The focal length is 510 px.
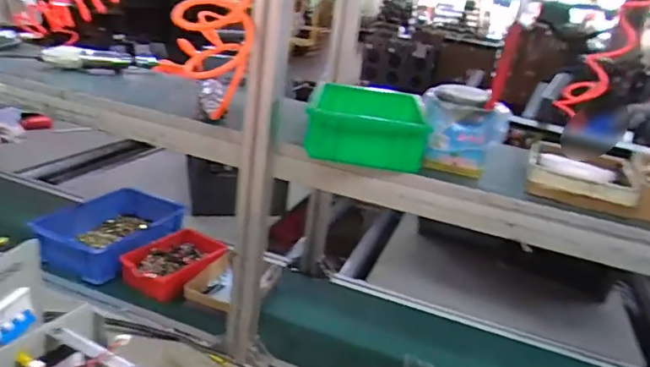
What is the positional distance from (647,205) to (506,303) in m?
0.777

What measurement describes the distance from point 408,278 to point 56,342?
1299mm

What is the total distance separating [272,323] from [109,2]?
3.450 ft

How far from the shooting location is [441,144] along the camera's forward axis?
28.43 inches

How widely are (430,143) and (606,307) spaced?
2.818 feet

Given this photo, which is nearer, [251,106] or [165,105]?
[251,106]

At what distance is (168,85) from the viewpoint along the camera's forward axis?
3.632 feet

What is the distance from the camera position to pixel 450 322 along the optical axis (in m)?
1.121

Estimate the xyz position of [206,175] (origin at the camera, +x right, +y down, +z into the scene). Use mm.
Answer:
(-317, -21, 1357)

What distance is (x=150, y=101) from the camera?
1092 millimetres

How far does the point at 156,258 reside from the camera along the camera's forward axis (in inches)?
43.13

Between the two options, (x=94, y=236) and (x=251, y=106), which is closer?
(x=251, y=106)

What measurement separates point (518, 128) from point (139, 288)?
3.133ft

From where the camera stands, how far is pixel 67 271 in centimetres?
108.1

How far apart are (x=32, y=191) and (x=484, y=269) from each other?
50.77 inches

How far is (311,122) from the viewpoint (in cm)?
72.6

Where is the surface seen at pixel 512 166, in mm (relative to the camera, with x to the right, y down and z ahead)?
(309, -28, 836)

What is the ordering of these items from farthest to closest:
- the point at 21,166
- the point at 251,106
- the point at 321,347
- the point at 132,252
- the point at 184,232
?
1. the point at 21,166
2. the point at 184,232
3. the point at 132,252
4. the point at 321,347
5. the point at 251,106

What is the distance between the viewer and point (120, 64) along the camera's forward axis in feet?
3.668

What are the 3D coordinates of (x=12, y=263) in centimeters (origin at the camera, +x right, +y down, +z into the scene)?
(-35.0, 8.9, 56.9)

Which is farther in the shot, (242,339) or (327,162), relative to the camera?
(242,339)

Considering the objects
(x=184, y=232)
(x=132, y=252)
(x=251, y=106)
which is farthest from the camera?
(x=184, y=232)

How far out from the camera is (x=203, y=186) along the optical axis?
1.367 m
